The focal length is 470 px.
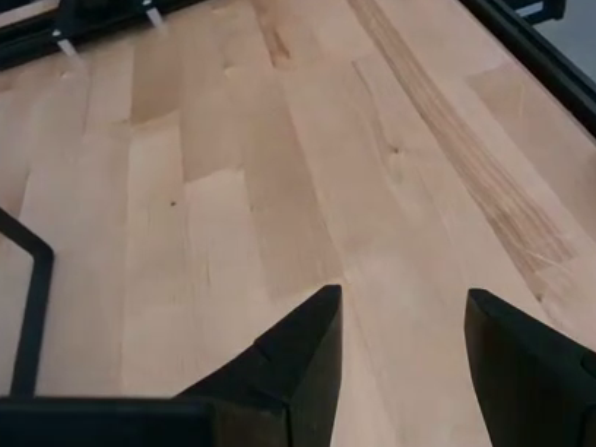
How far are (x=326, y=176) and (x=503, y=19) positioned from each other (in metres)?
0.217

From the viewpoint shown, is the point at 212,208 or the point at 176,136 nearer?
the point at 212,208

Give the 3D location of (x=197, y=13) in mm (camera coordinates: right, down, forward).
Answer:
(-112, -240, 556)

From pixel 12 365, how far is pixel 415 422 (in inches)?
9.91

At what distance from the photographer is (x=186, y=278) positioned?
12.51 inches

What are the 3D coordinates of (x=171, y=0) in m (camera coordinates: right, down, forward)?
(-0.144, -0.259, 0.567)

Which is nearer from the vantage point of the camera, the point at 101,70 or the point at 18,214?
the point at 18,214

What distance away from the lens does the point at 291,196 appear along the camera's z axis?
335 mm

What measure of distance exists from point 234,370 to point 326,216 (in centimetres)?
25.0

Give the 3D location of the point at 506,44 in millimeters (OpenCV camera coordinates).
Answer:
(177, -152, 382)

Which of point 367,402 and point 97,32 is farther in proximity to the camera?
point 97,32

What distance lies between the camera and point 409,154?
32.8 centimetres

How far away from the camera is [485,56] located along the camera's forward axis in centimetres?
37.0

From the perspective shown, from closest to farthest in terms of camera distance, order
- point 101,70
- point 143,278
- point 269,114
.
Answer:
1. point 143,278
2. point 269,114
3. point 101,70

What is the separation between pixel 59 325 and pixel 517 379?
31.7 centimetres

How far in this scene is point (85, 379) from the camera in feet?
0.960

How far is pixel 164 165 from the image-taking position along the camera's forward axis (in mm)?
399

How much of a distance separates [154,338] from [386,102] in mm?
238

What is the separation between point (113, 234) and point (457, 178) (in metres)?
0.250

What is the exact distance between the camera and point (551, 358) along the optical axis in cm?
6.7

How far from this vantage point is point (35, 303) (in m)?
0.340

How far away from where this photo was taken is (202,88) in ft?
1.492

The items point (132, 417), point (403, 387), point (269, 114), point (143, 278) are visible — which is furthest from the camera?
point (269, 114)
